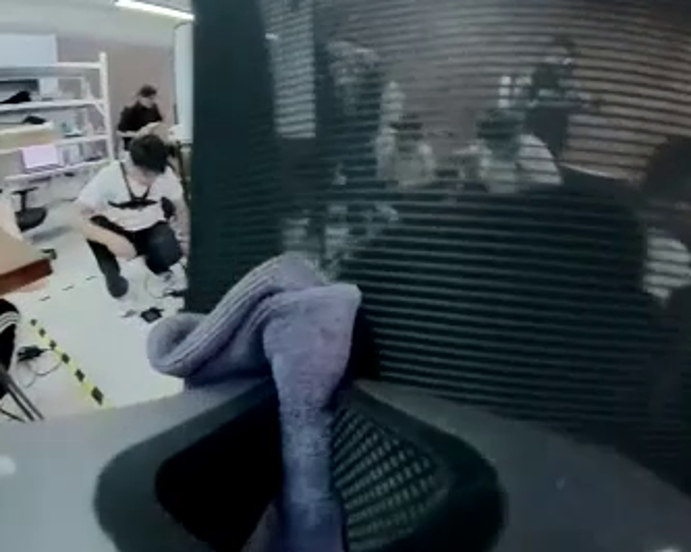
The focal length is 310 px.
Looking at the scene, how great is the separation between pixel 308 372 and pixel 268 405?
0.050 ft

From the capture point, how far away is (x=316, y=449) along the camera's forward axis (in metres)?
0.094

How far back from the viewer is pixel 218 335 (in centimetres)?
9.4

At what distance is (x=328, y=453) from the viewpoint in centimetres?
9.5

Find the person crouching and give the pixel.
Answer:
(137, 204)

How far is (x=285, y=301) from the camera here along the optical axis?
0.310 feet

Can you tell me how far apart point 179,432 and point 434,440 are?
0.190ft

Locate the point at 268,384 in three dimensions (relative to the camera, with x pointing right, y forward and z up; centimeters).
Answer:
(-2.3, 9.6, -3.4)

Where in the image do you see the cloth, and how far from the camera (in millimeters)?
(287,461), 95 millimeters

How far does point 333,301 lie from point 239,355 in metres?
0.035

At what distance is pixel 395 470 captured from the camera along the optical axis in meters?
0.077

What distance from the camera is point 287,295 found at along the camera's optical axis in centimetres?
9.5

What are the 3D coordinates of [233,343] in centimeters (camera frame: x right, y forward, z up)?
(-3.5, 9.7, -2.2)

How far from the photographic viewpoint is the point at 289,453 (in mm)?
94

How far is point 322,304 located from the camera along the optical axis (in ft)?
0.316
